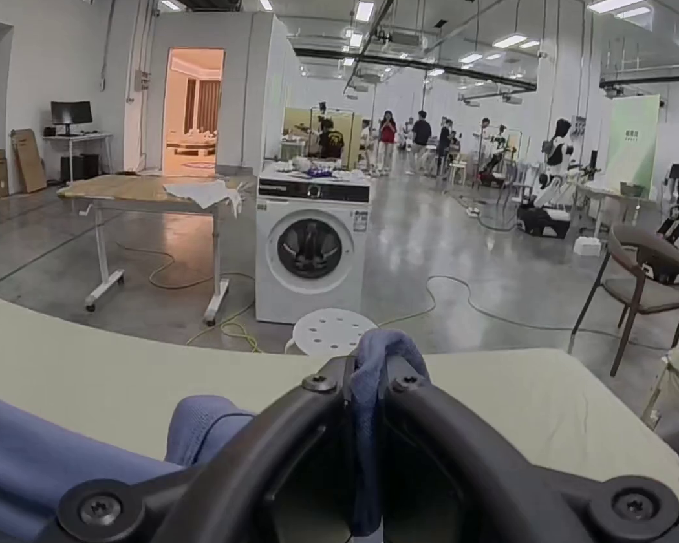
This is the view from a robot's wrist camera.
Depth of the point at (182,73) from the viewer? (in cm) Somewhere near 609.6 cm.
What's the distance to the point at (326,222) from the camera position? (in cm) Roughly 192.4 cm from the viewpoint.
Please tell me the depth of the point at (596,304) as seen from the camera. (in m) About 2.517 m.
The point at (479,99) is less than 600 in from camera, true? yes
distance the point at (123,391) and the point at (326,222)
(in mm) About 1381 mm, straight-line.
